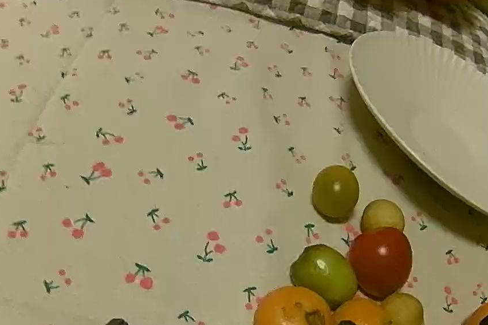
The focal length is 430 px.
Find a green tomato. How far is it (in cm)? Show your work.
Location: (336, 190)
Endpoints: (335, 165), (335, 221)
Apparent size = 221 - 165 = 56 px
Real size ≈ 3.2 cm
Depth = focal length * real size / apparent size = 430 * 3.2 / 56 = 24.6 cm
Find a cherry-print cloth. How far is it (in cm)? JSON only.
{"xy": [43, 161], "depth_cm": 22.4}
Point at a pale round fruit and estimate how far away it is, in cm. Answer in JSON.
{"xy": [381, 213], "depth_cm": 24.1}
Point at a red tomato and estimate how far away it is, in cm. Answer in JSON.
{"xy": [381, 254], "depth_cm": 21.5}
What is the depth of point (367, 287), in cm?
22.0
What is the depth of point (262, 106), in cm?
28.6
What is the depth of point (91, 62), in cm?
27.9
